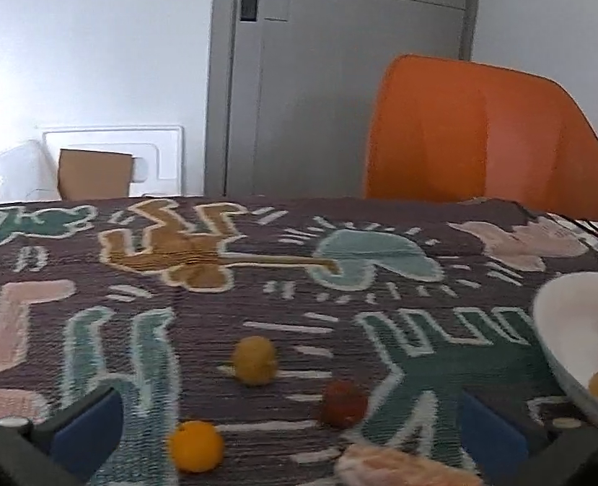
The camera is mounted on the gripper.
Depth order question: does the yellow fruit seen at (254, 360) come after the spot at (503, 439) going away from the camera? -> yep
In terms of depth, which comes first from the camera: the red fruit seen at (344, 404) or the spot at (120, 333)? Use a full sentence. -> Of the red fruit seen at (344, 404) and the spot at (120, 333), the shallower in depth is the red fruit seen at (344, 404).
Which lies at a shorter distance from the camera: the peeled segment seen at (407, 481) or the patterned cloth seen at (11, 317)? Use a full sentence. -> Comparing how far the peeled segment seen at (407, 481) and the patterned cloth seen at (11, 317) are from the camera, the nearer is the peeled segment.
what is the distance from camera to the white plate seen at (573, 331) minus the distance to the spot at (187, 416)
Use a full sentence. -> The extra depth of the white plate seen at (573, 331) over the spot at (187, 416) is 74 millimetres.
